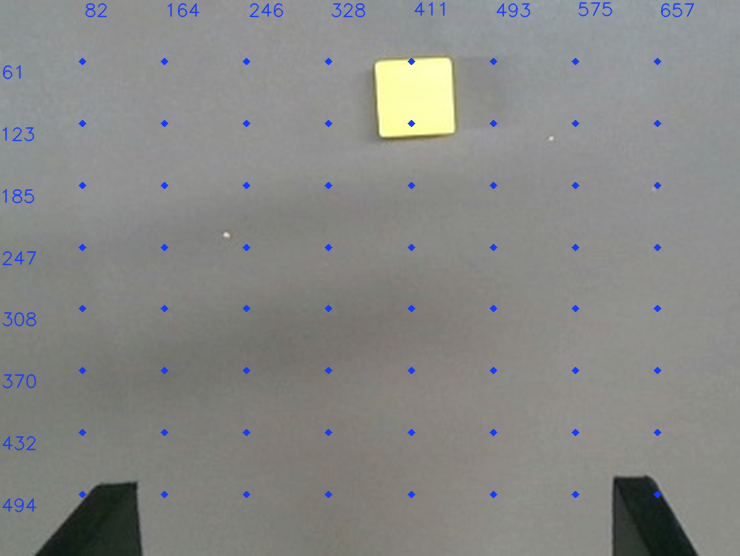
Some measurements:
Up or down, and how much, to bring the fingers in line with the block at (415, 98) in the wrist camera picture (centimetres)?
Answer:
Moving 8.5 cm up aligns it.
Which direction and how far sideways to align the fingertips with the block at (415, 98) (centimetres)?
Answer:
Just about 0.5 cm right.
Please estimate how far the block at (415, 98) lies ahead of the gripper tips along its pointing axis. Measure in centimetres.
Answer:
37.4 cm along the approach axis.
